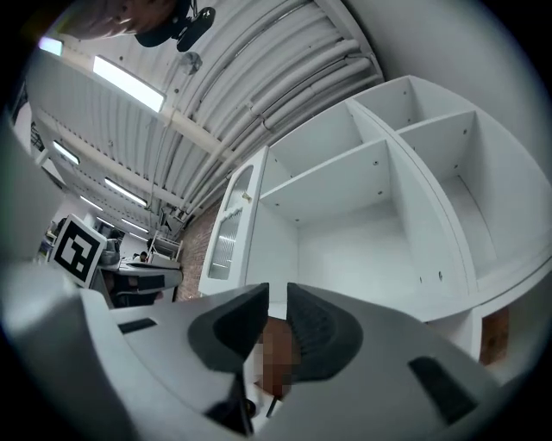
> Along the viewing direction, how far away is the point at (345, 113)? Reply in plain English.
The camera is 397 millimeters from the point at (345, 113).
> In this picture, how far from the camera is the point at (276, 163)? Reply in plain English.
Roughly 603 millimeters.
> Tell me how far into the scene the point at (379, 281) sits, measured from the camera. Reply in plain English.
I'd estimate 299 millimeters.
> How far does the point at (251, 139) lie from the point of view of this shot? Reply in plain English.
About 1144 millimeters.
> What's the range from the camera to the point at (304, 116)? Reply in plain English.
The depth is 934 millimeters.
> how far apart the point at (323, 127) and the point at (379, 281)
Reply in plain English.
roughly 600 millimeters
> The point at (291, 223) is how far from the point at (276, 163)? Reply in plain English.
Straight line: 303 millimeters.
